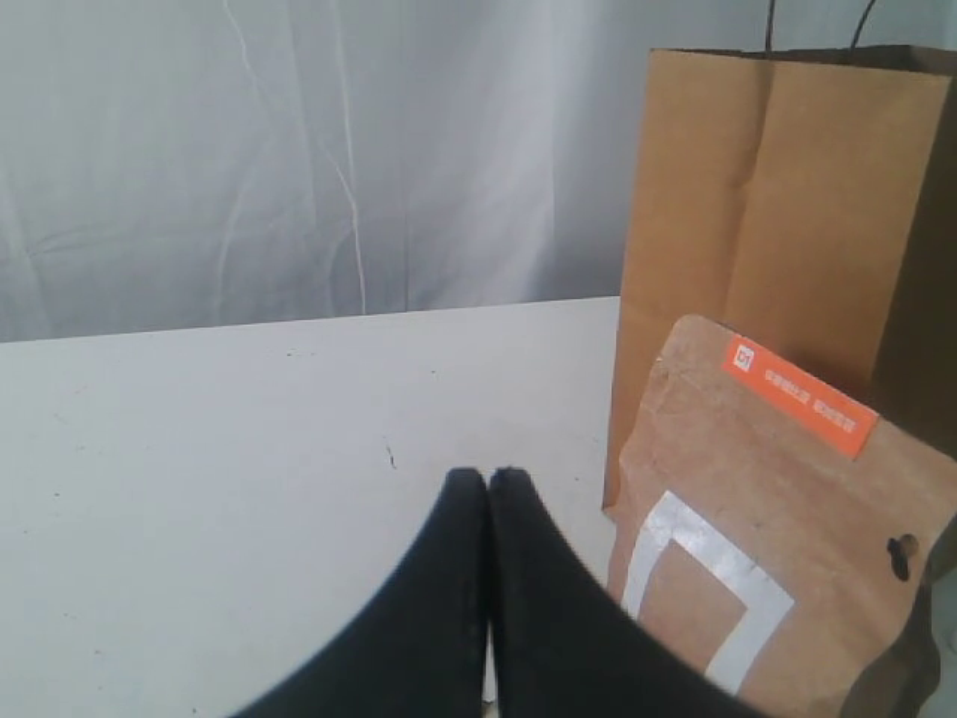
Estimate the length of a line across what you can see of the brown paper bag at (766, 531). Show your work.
True size ~ 12.1 cm
Edges: (624, 448), (928, 625)
Apparent size = sqrt((928 - 624)**2 + (625 - 448)**2) = 352 px
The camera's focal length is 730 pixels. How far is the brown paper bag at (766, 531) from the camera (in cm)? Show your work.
Depth = focal length * true size / apparent size = 730 * 12.1 / 352 = 25.1 cm
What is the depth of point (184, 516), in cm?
44.6
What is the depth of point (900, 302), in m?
0.28
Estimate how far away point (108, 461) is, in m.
0.50
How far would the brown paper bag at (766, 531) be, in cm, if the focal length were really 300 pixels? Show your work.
Depth = focal length * true size / apparent size = 300 * 12.1 / 352 = 10.3 cm
